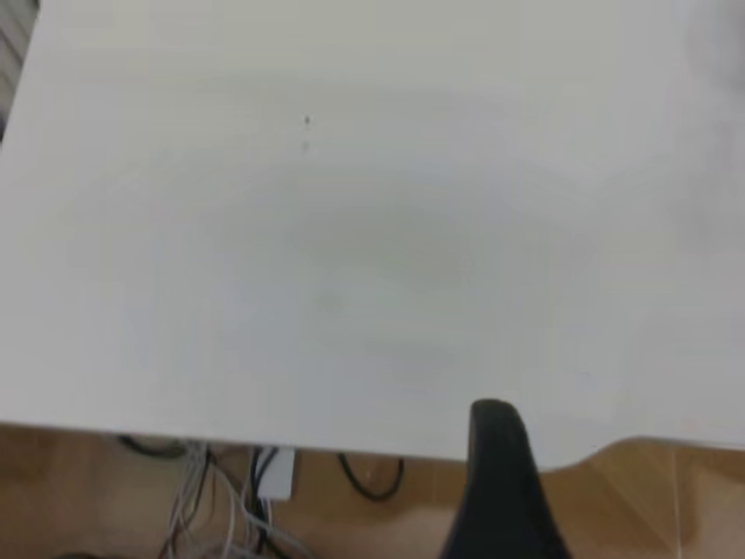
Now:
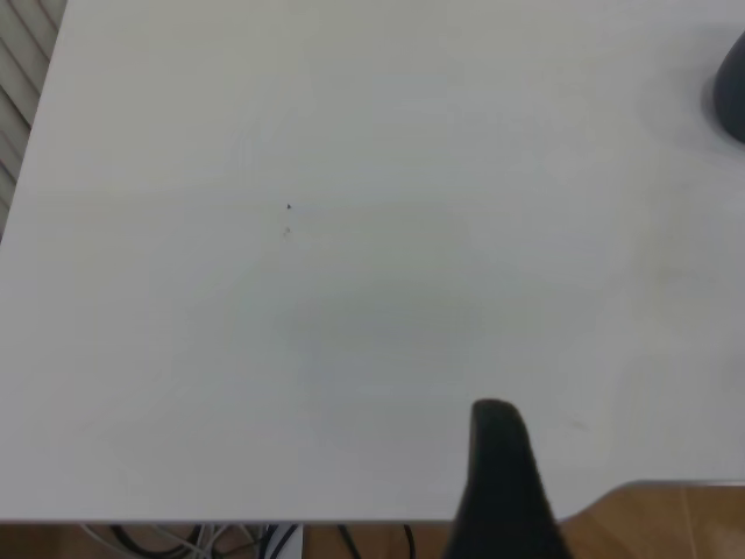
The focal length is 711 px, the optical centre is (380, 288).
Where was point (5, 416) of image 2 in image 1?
[11, 320]
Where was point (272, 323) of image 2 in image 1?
[285, 248]
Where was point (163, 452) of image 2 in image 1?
[168, 369]
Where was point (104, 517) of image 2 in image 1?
[108, 427]
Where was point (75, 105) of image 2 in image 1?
out of view
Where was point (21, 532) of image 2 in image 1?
hidden
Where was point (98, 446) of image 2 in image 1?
[104, 357]
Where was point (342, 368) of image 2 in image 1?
[352, 300]
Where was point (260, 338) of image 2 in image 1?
[271, 263]
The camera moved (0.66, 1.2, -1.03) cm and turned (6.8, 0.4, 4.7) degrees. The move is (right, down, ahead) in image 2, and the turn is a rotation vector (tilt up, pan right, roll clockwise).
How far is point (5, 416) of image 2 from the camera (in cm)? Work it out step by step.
Same point in image 1: (11, 320)
Lens distortion: small
Corrected for the turn = (11, 320) rotated by (-6.8, -0.4, -4.7) degrees = (6, 437)
Disparity in y = 437 - 416 = 21 px
Pixels from centre = 437 - 288 = 149 px
Depth = (focal length * move down - pixels from centre * move ahead) / disparity = (711 * 1.2 - 149 * (-1.03)) / 21 = (853.2 - (-153.47)) / 21 = 1006.67 / 21 = 47.9 cm
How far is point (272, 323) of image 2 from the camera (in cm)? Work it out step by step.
Same point in image 1: (285, 248)
Lens distortion: small
Corrected for the turn = (285, 248) rotated by (-6.8, -0.4, -4.7) degrees = (280, 341)
Disparity in y = 341 - 323 = 18 px
Pixels from centre = 341 - 288 = 53 px
Depth = (focal length * move down - pixels from centre * move ahead) / disparity = (711 * 1.2 - 53 * (-1.03)) / 18 = (853.2 - (-54.59)) / 18 = 907.79 / 18 = 50.4 cm
